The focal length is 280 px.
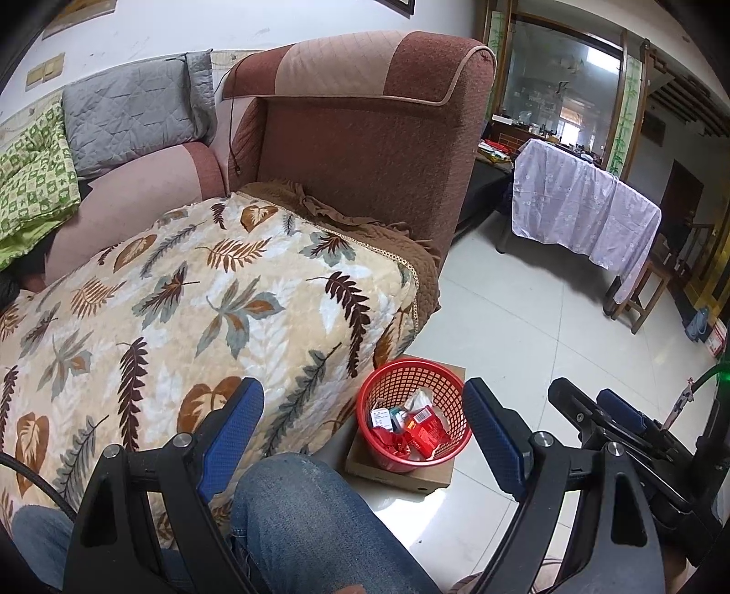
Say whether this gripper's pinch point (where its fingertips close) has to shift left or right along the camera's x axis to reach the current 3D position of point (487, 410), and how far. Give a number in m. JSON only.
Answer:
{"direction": "right", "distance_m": 0.048}

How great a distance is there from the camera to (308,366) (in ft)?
1.279

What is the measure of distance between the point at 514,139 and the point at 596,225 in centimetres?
155.1

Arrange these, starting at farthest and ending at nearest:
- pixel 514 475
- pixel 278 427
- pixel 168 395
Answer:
pixel 278 427 → pixel 168 395 → pixel 514 475

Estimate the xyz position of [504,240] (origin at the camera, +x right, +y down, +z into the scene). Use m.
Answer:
(0.903, -0.411, 1.606)

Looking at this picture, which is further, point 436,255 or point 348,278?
point 436,255

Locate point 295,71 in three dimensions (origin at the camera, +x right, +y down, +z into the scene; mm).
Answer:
(-200, -684, 596)

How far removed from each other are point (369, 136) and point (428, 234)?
0.970 feet

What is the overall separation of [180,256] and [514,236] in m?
2.106

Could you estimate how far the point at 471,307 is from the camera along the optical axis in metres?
1.197

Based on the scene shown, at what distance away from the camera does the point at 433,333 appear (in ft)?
3.417

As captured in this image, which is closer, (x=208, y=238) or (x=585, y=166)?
(x=208, y=238)

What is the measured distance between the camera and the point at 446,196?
595 millimetres

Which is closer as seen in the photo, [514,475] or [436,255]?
[514,475]

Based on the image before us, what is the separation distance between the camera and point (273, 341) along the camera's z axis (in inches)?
15.50

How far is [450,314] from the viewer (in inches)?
45.01

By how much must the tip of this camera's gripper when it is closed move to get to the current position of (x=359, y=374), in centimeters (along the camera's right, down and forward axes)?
(-0.8, 9.7, 38.9)

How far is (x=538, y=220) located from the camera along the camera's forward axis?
1.393m

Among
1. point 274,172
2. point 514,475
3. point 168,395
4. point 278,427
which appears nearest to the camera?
point 514,475

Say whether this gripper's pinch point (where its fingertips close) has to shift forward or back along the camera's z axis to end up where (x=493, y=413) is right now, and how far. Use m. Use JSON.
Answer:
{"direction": "back", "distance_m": 0.039}

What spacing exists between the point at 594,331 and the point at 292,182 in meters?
1.629

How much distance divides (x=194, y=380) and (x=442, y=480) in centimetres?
53.1

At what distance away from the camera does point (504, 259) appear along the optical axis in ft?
5.229

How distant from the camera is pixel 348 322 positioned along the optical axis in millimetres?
455

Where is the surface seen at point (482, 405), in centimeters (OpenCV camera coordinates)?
(4.7, 3.9, 9.9)

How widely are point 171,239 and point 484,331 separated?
1.148 m

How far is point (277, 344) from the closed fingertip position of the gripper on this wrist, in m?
0.291
